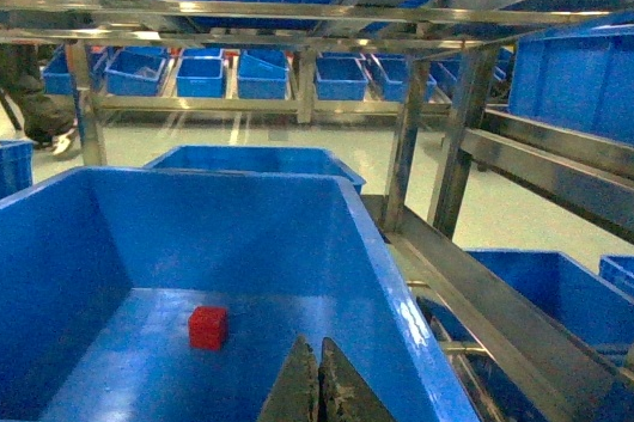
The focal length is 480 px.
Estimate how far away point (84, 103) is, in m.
0.97
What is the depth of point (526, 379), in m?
0.54
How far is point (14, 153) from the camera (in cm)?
96.0
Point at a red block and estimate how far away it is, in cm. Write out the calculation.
Pixel: (207, 323)
Edges: (208, 306), (208, 349)
Size in the image = 349 − 306 = 43 px
Actual size ≈ 4.8 cm
Depth = focal length × actual size / size in the image = 480 × 4.8 / 43 = 53.6 cm
